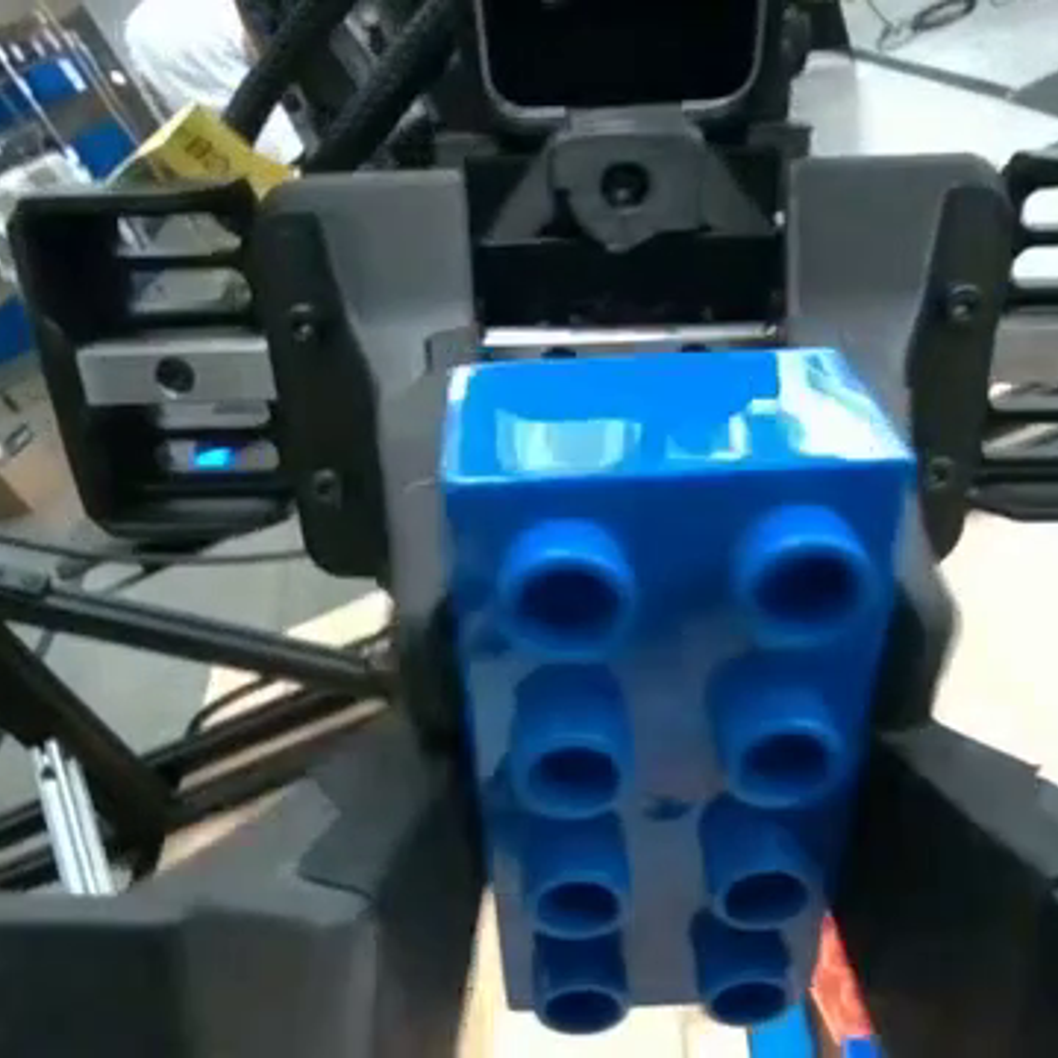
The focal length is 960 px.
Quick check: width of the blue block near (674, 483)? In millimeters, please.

33 mm wide.

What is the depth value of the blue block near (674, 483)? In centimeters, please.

6.8 cm from the camera.

